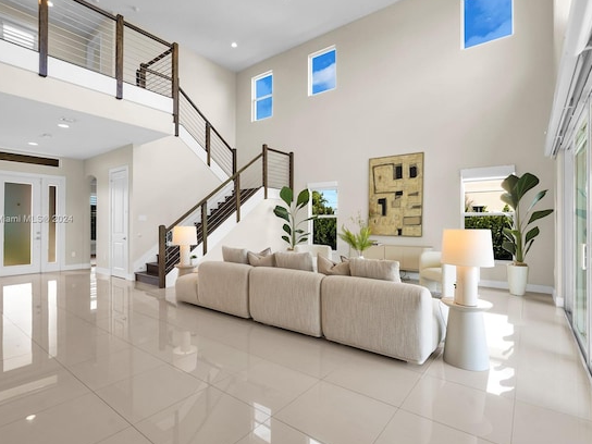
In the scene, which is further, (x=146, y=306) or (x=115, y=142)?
(x=115, y=142)

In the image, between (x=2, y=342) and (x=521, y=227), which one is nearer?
(x=2, y=342)

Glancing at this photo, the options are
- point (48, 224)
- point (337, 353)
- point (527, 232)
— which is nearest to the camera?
point (337, 353)

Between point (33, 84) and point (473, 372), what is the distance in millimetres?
6277

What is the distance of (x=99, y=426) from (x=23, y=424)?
480mm

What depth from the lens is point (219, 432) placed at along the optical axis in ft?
6.38

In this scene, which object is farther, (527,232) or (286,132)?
(286,132)

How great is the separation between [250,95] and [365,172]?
4678 mm

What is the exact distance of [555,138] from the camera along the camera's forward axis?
14.5 ft

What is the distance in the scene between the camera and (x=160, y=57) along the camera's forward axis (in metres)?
6.87

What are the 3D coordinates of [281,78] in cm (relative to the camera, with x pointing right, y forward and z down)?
(-43, 935, -404)

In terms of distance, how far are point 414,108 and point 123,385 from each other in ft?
23.1

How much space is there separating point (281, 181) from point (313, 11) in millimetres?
4061

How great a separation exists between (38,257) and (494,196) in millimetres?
10170

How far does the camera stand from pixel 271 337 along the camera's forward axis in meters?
3.60

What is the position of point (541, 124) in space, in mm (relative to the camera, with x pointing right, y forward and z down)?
(4165, 5841, -1660)

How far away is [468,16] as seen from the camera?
6.69 metres

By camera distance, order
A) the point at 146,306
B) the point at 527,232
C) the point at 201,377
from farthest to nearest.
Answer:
the point at 527,232 → the point at 146,306 → the point at 201,377

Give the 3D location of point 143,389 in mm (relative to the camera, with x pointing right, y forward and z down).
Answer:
(-1129, 2412, 1230)

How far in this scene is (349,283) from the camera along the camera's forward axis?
10.7ft

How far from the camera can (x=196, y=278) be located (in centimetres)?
481

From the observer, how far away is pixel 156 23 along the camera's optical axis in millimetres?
7808

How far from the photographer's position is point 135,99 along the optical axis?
5.79 m
